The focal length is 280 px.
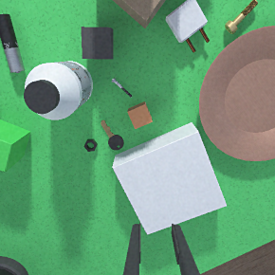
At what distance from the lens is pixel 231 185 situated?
0.424 m

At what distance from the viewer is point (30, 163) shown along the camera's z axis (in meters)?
0.418

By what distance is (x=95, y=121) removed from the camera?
1.312 feet

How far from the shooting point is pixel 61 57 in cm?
37.8

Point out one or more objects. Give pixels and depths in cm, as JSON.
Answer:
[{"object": "bolt", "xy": [121, 86], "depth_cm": 38.2}, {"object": "bottle", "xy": [57, 89], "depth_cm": 27.4}, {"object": "block", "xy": [139, 115], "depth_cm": 37.2}, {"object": "key", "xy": [113, 137], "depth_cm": 40.3}, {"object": "box", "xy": [169, 179], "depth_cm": 36.7}]

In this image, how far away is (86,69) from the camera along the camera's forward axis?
380mm

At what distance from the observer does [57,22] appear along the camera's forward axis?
36.8 centimetres

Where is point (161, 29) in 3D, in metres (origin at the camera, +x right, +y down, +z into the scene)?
(0.029, -0.131, 0.369)

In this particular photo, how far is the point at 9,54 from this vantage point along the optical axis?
360 millimetres

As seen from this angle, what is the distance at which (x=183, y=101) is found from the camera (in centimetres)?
39.1
